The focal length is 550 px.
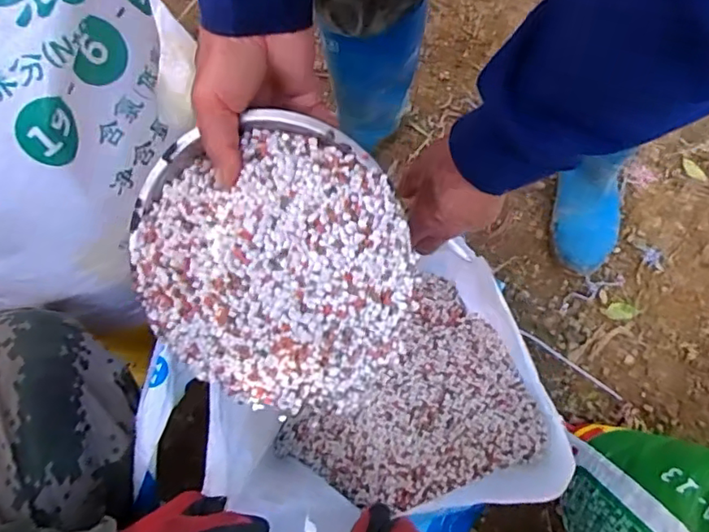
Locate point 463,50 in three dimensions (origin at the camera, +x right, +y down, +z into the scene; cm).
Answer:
(19.4, -38.6, 96.3)

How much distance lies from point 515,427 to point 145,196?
422 mm

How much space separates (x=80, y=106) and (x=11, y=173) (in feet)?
0.236

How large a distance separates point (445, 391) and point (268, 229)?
309 millimetres

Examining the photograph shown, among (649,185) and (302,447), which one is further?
(649,185)

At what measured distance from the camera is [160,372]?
1.599 feet

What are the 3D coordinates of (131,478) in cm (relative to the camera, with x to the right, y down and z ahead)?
(-20.1, 19.2, 50.8)

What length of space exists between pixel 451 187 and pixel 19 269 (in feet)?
1.234

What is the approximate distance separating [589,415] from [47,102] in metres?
0.704

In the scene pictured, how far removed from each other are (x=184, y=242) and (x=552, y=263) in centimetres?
60.9

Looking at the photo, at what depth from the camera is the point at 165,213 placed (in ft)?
1.203

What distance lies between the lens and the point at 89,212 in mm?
466

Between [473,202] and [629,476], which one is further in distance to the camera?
[629,476]

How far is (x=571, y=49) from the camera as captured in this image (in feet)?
1.005

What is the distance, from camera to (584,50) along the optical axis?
299 mm

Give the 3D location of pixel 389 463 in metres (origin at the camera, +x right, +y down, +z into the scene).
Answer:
(0.035, 0.196, 0.549)

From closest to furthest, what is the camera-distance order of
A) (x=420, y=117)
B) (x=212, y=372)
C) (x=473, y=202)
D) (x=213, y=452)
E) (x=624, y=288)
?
(x=212, y=372) → (x=473, y=202) → (x=213, y=452) → (x=624, y=288) → (x=420, y=117)

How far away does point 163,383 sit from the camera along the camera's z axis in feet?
1.597

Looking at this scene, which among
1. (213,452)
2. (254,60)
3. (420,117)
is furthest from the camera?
(420,117)

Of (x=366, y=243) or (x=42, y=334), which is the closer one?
(x=366, y=243)

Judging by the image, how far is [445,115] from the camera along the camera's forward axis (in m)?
0.911

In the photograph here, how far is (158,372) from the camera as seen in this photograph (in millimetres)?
487

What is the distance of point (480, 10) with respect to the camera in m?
0.983
